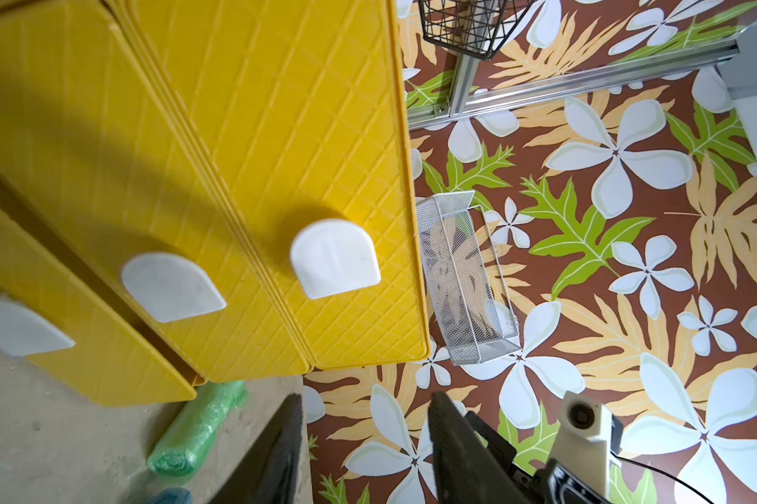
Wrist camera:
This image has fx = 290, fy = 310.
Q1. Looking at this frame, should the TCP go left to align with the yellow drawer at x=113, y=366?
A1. Yes.

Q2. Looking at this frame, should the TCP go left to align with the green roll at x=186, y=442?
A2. Yes.

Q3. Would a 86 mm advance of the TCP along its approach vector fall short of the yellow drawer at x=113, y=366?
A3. No.

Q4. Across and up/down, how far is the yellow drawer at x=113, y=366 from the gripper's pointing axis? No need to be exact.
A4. 0.14 m left, 0.04 m down.

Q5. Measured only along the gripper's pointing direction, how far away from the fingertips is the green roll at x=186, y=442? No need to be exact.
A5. 0.08 m.

